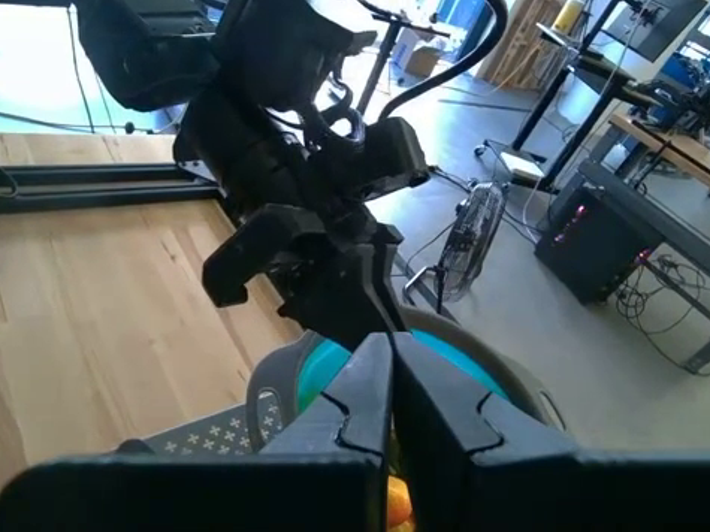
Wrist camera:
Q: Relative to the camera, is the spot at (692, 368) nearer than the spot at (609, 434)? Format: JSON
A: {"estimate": false}
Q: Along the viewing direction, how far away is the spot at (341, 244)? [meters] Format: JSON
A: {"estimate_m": 0.25}
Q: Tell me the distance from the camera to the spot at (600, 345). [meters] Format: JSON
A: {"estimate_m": 2.52}
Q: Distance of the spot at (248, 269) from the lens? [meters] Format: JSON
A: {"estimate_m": 0.21}
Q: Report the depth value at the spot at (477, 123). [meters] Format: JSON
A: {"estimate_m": 4.52}
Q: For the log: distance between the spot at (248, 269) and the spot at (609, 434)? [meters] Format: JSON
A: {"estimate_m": 2.26}
